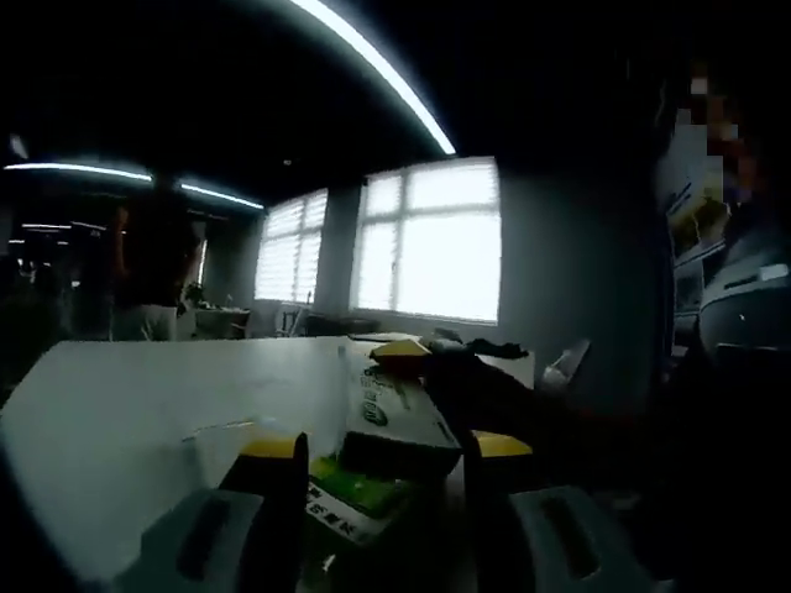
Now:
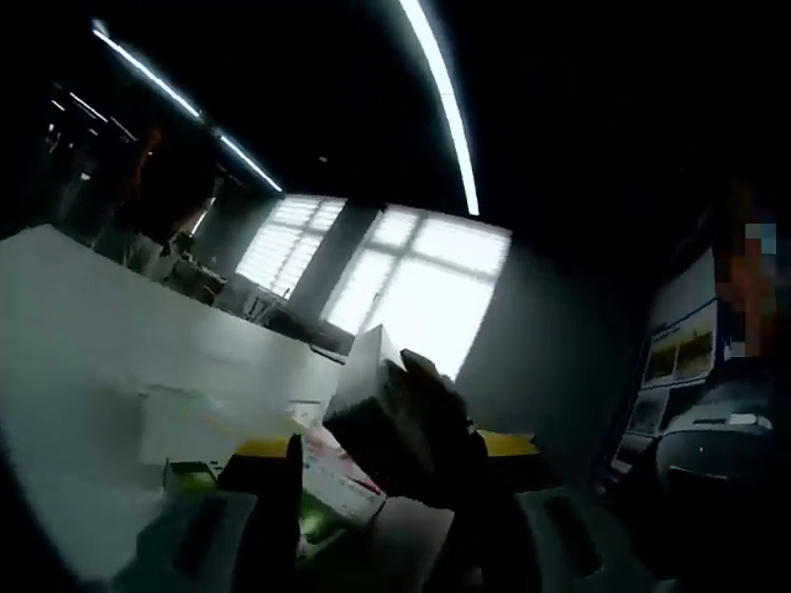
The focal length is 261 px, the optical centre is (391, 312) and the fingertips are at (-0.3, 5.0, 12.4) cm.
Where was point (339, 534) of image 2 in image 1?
[405, 504]
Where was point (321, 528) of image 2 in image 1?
[386, 500]
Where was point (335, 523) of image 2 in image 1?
[400, 493]
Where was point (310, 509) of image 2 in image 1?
[374, 484]
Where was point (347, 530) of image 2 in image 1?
[413, 497]
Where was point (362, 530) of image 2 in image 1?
[433, 492]
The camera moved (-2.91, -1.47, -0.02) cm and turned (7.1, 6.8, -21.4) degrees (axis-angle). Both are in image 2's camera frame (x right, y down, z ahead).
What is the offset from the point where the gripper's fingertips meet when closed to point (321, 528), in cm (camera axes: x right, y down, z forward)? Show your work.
Match in image 1: (386, 500)
Lens distortion: too large to triangulate
Depth by eye ≈ 16.3 cm
Right of the camera ≈ -6.1 cm
Down from the camera ≈ 18.7 cm
From the fingertips = (right, down, depth) − fingertips = (-6.1, 18.7, 16.3) − (-0.3, 5.0, 12.4) = (-5.8, 13.7, 3.9) cm
If I closed now, would that point be between the fingertips? no
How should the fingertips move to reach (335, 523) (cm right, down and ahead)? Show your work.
Match in image 1: (400, 493)
Lens distortion: too large to triangulate
Depth by eye ≈ 18.0 cm
Right of the camera ≈ -5.2 cm
Down from the camera ≈ 19.6 cm
From the fingertips = (right, down, depth) − fingertips = (-5.2, 19.6, 18.0) − (-0.3, 5.0, 12.4) = (-4.9, 14.6, 5.6) cm
If I closed now, would that point be between the fingertips? no
